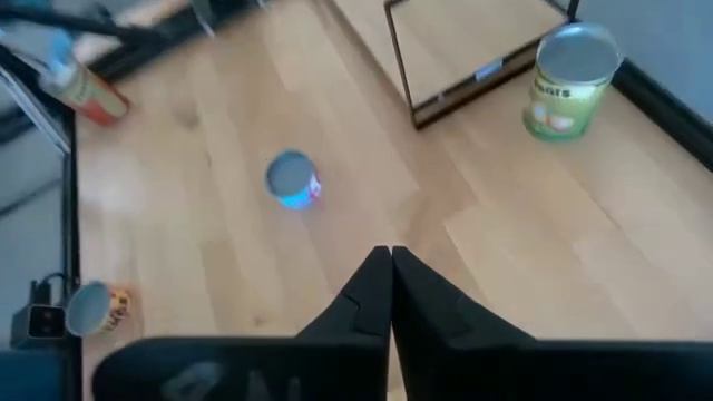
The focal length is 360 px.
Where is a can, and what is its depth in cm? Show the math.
Pixel: (580, 57)
Edge pixels: (536, 63), (601, 98)
Size in the image = sqrt((601 - 536)^2 + (98 - 63)^2) = 74 px
Physical size: about 6.7 cm
Distance = focal length * physical size / size in the image = 360 * 6.7 / 74 = 32.6 cm
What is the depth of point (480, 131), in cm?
42.0
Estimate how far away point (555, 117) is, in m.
0.354
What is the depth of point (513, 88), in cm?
43.1
